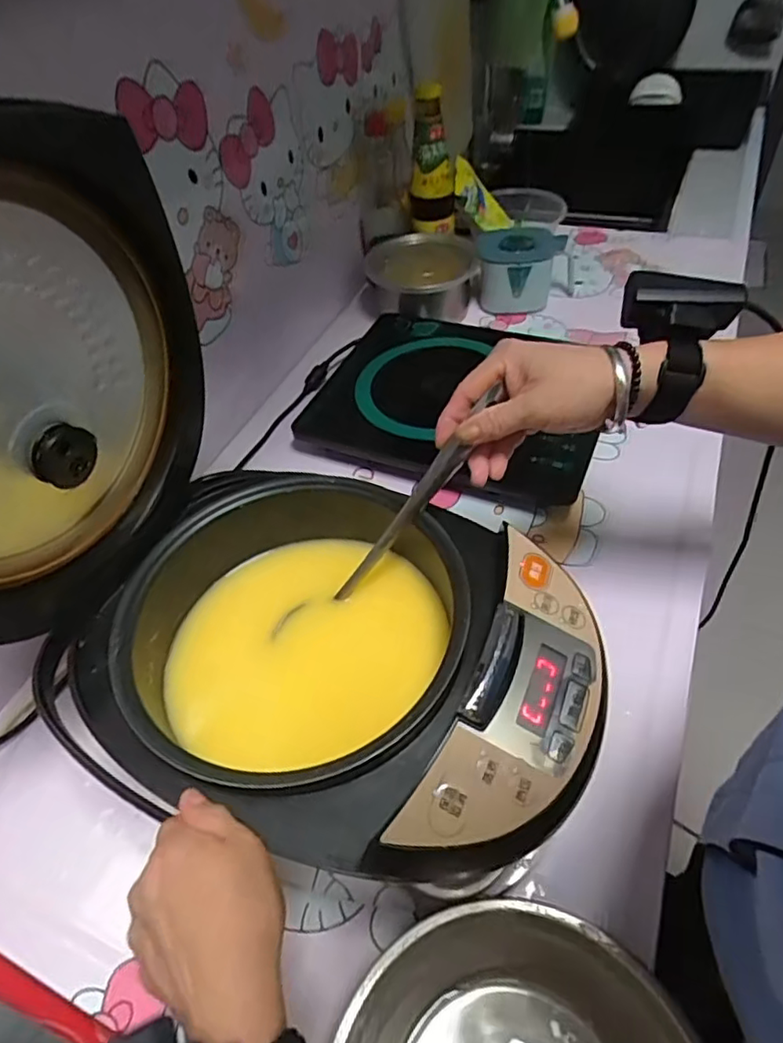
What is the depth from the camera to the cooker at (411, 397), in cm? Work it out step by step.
Opposite edges: (333, 373), (597, 442)
Actual size across the line of sight ≈ 34.2 cm
Size in pixels = √((597 − 333)² + (442 − 373)²) = 273 px
Focal length ≈ 600 px
Depth = focal length × actual size ÷ size in pixels = 600 × 34.2 ÷ 273 = 75.2 cm
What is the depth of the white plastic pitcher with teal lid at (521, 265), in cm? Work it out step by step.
Opposite edges: (475, 247), (565, 247)
Actual size across the line of sight ≈ 13.6 cm
Size in pixels = 565 − 475 = 90 px
Depth = focal length × actual size ÷ size in pixels = 600 × 13.6 ÷ 90 = 90.7 cm
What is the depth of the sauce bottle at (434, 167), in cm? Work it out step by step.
Opposite edges: (432, 82), (431, 232)
Actual size across the line of sight ≈ 21.7 cm
Size in pixels = √((432 − 431)² + (232 − 82)²) = 150 px
Depth = focal length × actual size ÷ size in pixels = 600 × 21.7 ÷ 150 = 86.8 cm
